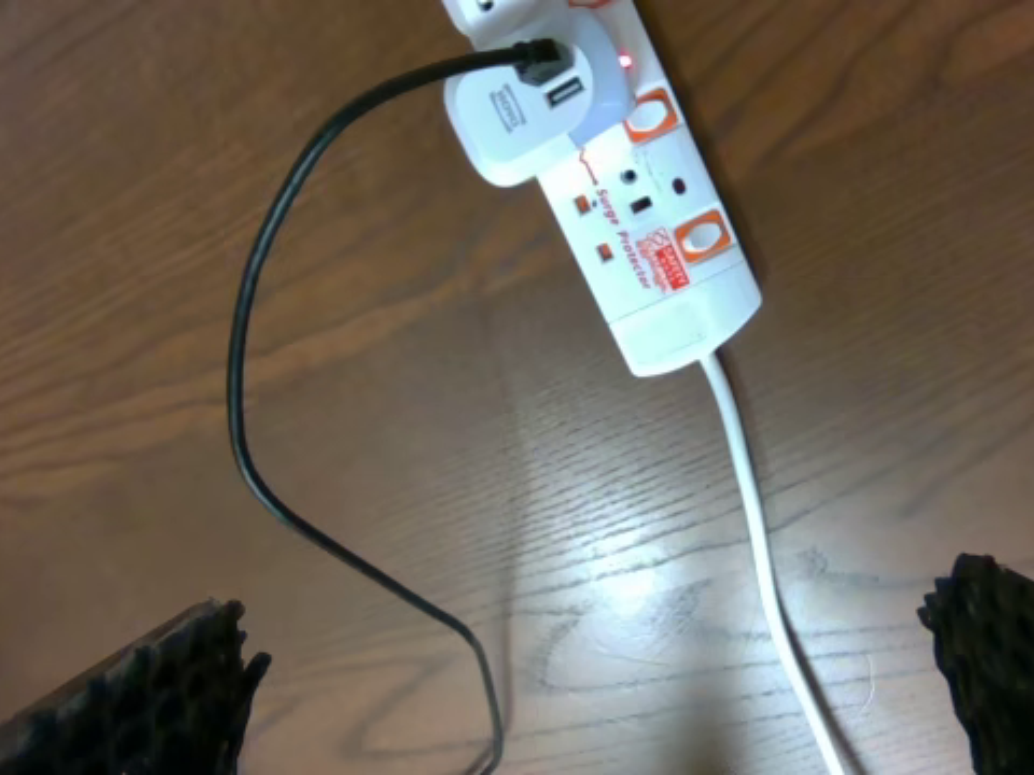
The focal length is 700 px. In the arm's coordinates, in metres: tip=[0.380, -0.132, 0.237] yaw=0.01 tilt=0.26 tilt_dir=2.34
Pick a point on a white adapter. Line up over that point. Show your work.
White adapter: at (591, 132)
Spot straight below the gripper: (654, 343)
Error right in the image ~ -0.025 m
Error up in the image ~ 0.086 m
Image right, in the arm's axes = (cos(yaw), sin(yaw)) = (cos(0.01), sin(0.01)) = (1.000, 0.010)
Image up, in the arm's axes = (-sin(yaw), cos(yaw)) = (-0.010, 1.000)
Move = error right * image right + error up * image up = -0.025 * (1.000, 0.010) + 0.086 * (-0.010, 1.000) = (-0.026, 0.086) m
Goal = tip + move = (0.380, -0.132) + (-0.026, 0.086) = (0.354, -0.046) m
Distance to move = sqrt((-0.026)**2 + 0.086**2) = 0.090 m
Lined up already (within 0.02 m)? 0.090 >= 0.02, so no
